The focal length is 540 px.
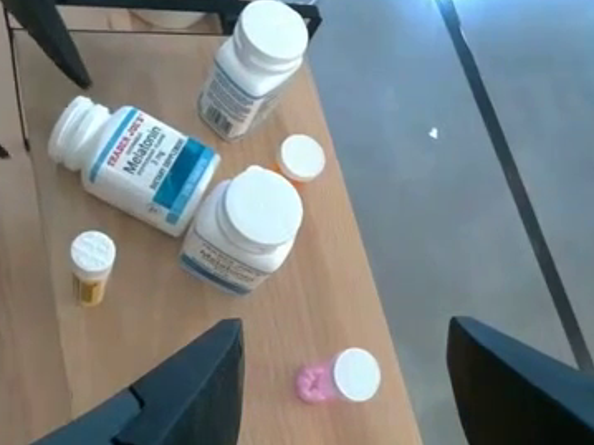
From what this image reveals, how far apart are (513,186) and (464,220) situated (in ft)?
0.971

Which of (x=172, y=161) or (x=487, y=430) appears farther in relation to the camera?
(x=172, y=161)

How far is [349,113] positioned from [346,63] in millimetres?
195

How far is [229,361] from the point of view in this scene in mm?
86

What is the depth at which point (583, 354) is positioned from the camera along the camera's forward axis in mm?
1734

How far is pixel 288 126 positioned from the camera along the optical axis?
383mm

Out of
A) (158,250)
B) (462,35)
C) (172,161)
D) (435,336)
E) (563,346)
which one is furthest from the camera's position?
(462,35)

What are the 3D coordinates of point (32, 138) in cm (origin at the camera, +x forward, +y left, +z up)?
(31.1, 15.3, 4.8)

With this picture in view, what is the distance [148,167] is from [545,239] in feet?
6.070

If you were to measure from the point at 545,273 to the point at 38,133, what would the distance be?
1.818 m

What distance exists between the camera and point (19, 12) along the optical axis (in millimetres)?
263

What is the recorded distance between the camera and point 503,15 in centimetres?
226.1

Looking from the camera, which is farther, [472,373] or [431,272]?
[431,272]

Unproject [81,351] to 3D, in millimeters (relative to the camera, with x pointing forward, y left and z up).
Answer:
(279, 113, -68)

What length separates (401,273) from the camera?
5.238 feet

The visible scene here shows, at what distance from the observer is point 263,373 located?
1.025 feet

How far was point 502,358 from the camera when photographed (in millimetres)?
83

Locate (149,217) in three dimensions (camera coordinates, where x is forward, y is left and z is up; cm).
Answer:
(29.7, 8.1, 0.2)

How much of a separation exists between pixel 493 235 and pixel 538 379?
182.8cm

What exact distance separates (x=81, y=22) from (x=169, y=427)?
34.9cm

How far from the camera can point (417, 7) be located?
6.822 feet

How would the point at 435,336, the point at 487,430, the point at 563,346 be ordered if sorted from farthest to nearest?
the point at 563,346 → the point at 435,336 → the point at 487,430

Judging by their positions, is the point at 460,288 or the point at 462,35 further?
the point at 462,35
